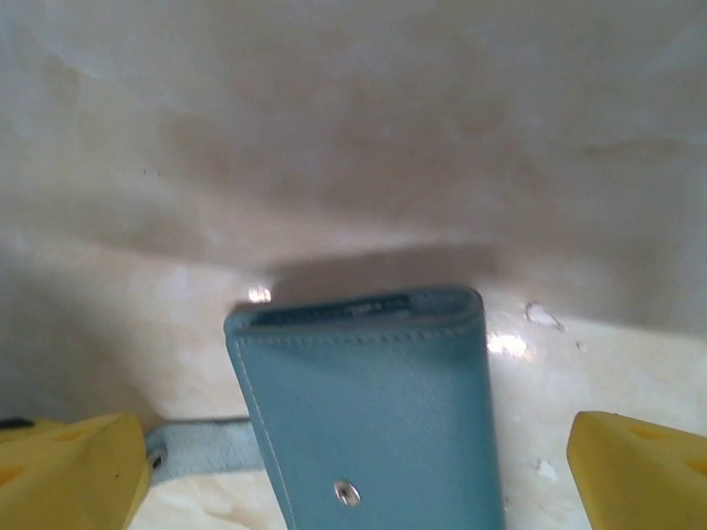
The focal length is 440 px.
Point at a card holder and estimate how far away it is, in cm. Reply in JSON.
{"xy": [376, 420], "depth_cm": 11.3}
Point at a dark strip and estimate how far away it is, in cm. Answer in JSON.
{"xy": [354, 313], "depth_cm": 12.0}
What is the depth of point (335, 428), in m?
0.118
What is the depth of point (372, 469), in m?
0.120
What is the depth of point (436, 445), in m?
0.111
